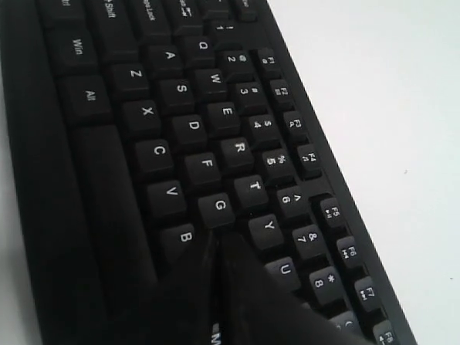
The up/down offset of the keyboard at pixel x=121, y=162 from the tool axis, in the end effector's frame, is 24 mm up.
Projected onto the approach axis, the distance from the fingertips to the keyboard at pixel x=121, y=162 comes to 42 mm.
The left-right offset of the keyboard at pixel x=121, y=162 with respect to the end effector is 37 mm to the left.
